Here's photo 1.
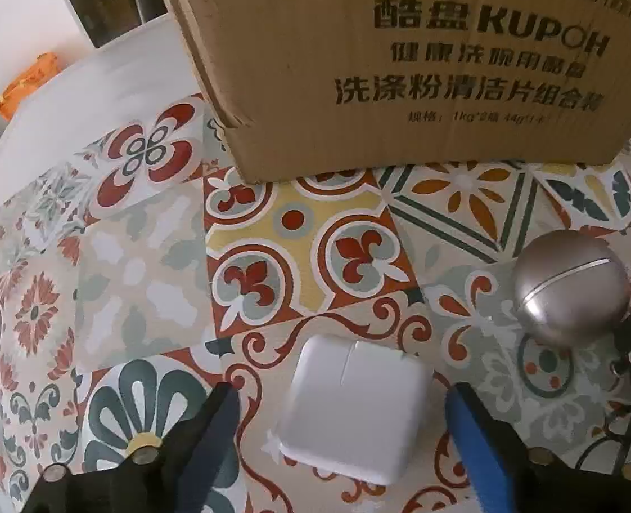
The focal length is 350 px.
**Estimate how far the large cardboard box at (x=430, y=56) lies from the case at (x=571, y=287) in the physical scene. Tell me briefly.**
Around 10.5 centimeters, point to point.

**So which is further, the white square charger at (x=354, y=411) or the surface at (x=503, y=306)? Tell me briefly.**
My answer is the surface at (x=503, y=306).

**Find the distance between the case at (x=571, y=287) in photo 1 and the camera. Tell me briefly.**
Its depth is about 10.8 centimeters.

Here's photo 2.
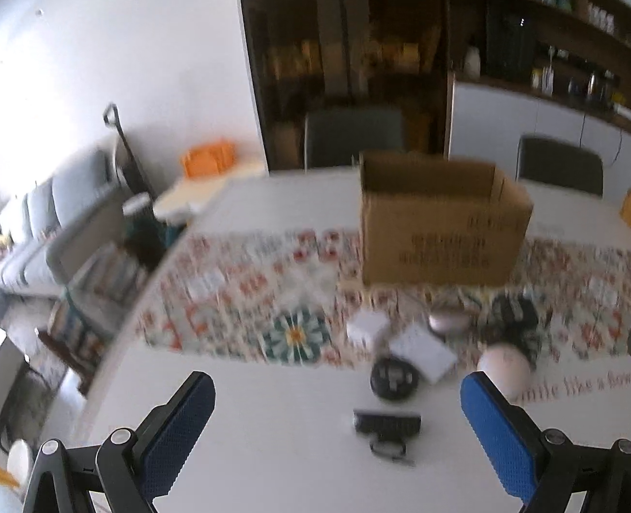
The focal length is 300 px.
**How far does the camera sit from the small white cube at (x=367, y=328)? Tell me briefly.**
It's about 34.9 centimeters away.

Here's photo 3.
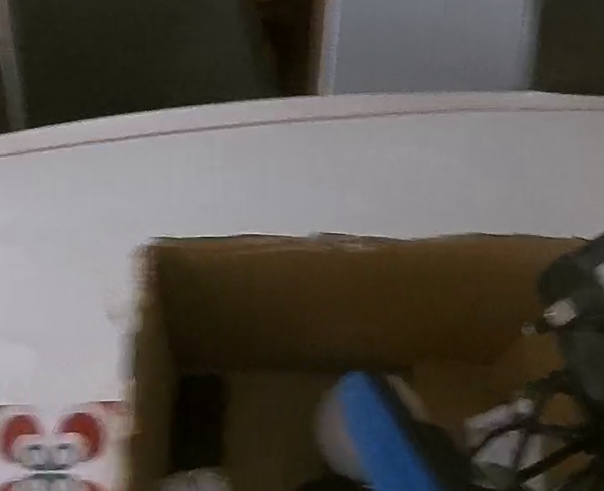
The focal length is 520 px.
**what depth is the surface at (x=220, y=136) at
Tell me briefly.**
Around 48.6 centimeters.

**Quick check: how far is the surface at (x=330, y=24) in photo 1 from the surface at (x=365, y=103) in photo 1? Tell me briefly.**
Just about 4.1 centimeters.

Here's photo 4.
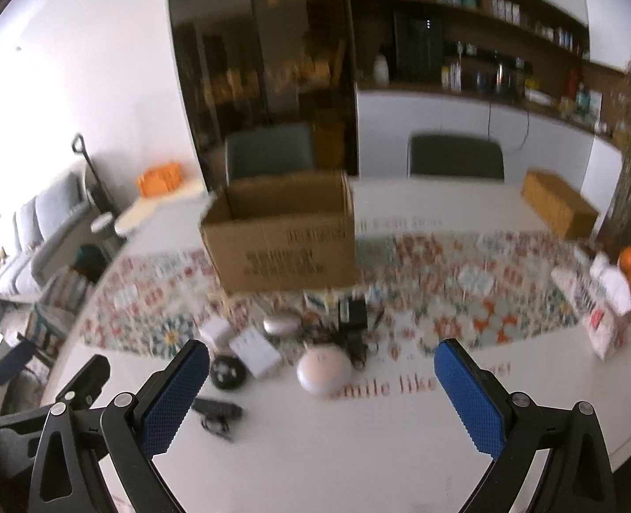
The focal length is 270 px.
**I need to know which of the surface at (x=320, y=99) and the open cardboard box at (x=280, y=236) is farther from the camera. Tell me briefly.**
The surface at (x=320, y=99), it's more distant.

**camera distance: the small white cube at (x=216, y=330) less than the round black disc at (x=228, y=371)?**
no

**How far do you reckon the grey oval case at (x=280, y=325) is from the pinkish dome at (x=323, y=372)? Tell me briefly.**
Approximately 10.5 centimeters.

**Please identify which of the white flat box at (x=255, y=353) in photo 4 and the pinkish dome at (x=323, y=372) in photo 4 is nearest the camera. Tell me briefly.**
It's the pinkish dome.

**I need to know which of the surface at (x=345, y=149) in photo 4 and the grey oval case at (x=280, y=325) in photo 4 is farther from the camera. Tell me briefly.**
The farther one is the surface at (x=345, y=149) in photo 4.

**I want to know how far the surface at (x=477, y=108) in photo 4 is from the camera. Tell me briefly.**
About 96.8 centimeters.

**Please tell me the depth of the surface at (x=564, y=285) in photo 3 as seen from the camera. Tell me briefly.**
I'd estimate 15.2 centimeters.

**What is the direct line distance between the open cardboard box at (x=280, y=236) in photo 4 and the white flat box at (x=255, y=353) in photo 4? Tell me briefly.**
Just about 17.3 centimeters.

